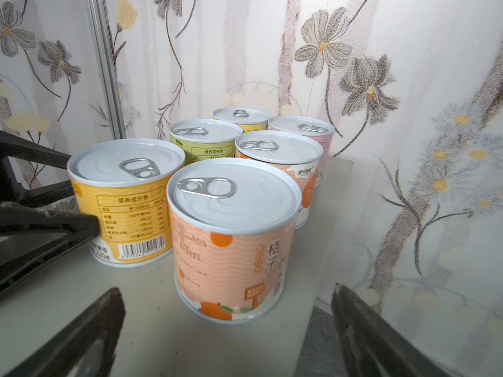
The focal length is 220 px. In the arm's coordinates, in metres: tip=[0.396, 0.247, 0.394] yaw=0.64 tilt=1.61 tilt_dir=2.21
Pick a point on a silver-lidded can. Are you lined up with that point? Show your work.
Silver-lidded can: at (119, 172)
Going straight down, the gripper lands at: (223, 352)
Offset right in the picture ~ -0.067 m
Offset up in the picture ~ 0.060 m
Picture right, in the arm's axes = (cos(yaw), sin(yaw)) = (cos(0.64), sin(0.64)) = (0.802, 0.597)
Picture up, in the arm's axes = (-sin(yaw), cos(yaw)) = (-0.597, 0.802)
Move = offset right * picture right + offset up * picture up = -0.067 * (0.802, 0.597) + 0.060 * (-0.597, 0.802) = (-0.090, 0.008) m
Goal = tip + move = (0.396, 0.247) + (-0.090, 0.008) = (0.306, 0.255) m
Length of the move = sqrt((-0.090)**2 + 0.008**2) = 0.090 m
Lined up (within 0.02 m)? 0.090 >= 0.02, so no
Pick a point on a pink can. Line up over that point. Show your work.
Pink can: at (313, 128)
Going straight down, the gripper lands at: (223, 352)
Offset right in the picture ~ 0.098 m
Offset up in the picture ~ 0.182 m
Picture right, in the arm's axes = (cos(yaw), sin(yaw)) = (cos(0.64), sin(0.64)) = (0.802, 0.597)
Picture up, in the arm's axes = (-sin(yaw), cos(yaw)) = (-0.597, 0.802)
Move = offset right * picture right + offset up * picture up = 0.098 * (0.802, 0.597) + 0.182 * (-0.597, 0.802) = (-0.030, 0.204) m
Goal = tip + move = (0.396, 0.247) + (-0.030, 0.204) = (0.366, 0.451) m
Length of the move = sqrt((-0.030)**2 + 0.204**2) = 0.206 m
Lined up before the move (within 0.02 m)? 0.206 >= 0.02, so no
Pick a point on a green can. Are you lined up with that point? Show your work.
Green can: at (205, 137)
Going straight down, the gripper lands at: (223, 352)
Offset right in the picture ~ -0.019 m
Offset up in the picture ~ 0.138 m
Picture right, in the arm's axes = (cos(yaw), sin(yaw)) = (cos(0.64), sin(0.64)) = (0.802, 0.597)
Picture up, in the arm's axes = (-sin(yaw), cos(yaw)) = (-0.597, 0.802)
Move = offset right * picture right + offset up * picture up = -0.019 * (0.802, 0.597) + 0.138 * (-0.597, 0.802) = (-0.098, 0.099) m
Goal = tip + move = (0.396, 0.247) + (-0.098, 0.099) = (0.298, 0.346) m
Length of the move = sqrt((-0.098)**2 + 0.099**2) = 0.139 m
Lined up (within 0.02 m)? 0.139 >= 0.02, so no
